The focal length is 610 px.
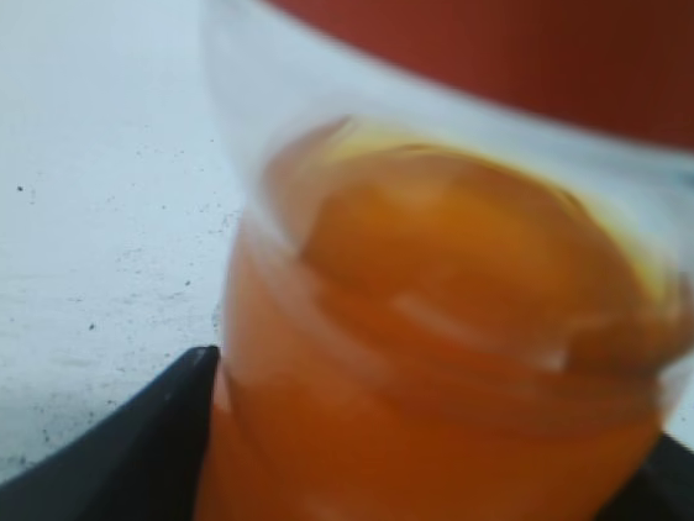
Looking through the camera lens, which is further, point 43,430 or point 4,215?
point 4,215

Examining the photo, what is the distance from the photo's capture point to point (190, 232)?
0.206 meters

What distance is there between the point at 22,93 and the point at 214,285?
13.8 cm

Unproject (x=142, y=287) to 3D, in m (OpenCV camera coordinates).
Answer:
(-0.061, 0.008, 0.184)

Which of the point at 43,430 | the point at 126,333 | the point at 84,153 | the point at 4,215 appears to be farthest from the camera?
the point at 84,153

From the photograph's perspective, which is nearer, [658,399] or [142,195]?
[658,399]

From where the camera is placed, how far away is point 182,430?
10.0 centimetres

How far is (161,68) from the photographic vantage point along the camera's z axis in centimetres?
29.3

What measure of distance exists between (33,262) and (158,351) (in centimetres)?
5.2

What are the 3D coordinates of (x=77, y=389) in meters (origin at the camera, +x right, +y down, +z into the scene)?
(-0.067, 0.032, 0.155)

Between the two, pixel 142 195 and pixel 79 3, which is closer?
pixel 142 195

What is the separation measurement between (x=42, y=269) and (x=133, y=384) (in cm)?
5.2

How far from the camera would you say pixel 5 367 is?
0.156 metres

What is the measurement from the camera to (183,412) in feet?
0.326

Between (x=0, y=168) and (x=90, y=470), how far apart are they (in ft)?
0.569

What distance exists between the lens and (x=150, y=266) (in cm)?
19.1

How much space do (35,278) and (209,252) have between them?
50 millimetres

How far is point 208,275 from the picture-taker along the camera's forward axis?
192mm

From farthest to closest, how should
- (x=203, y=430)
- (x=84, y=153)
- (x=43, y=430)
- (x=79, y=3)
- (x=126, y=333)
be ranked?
(x=79, y=3) → (x=84, y=153) → (x=126, y=333) → (x=43, y=430) → (x=203, y=430)

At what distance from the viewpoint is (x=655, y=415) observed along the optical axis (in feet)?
0.583

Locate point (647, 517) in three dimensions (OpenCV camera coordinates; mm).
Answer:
(38, 33, 79)

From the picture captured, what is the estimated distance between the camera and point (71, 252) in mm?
190

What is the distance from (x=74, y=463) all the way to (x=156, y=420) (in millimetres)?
14
